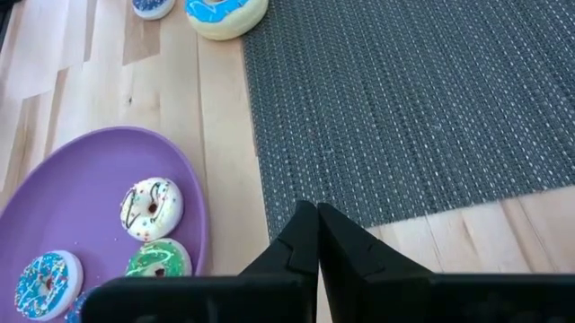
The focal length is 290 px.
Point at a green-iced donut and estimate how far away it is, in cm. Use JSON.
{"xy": [160, 260], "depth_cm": 19.5}
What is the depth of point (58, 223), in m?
0.244
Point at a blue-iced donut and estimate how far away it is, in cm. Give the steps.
Position in the image: (225, 18)
Opposite edges: (190, 20), (260, 20)
Size in pixels = 260 − 190 = 70 px
Physical size ≈ 6.6 cm
Depth = focal length × physical size / size in pixels = 290 × 6.6 / 70 = 27.3 cm
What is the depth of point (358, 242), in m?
0.074
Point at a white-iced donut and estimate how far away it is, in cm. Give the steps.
Position in the image: (153, 205)
Opposite edges: (129, 231), (175, 185)
Size in pixels = √((175 − 129)² + (231 − 185)²) = 65 px
Physical size ≈ 4.5 cm
Depth = focal length × physical size / size in pixels = 290 × 4.5 / 65 = 20.1 cm
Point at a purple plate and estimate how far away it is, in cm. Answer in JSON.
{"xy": [60, 214], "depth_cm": 24.6}
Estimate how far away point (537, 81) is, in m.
0.201
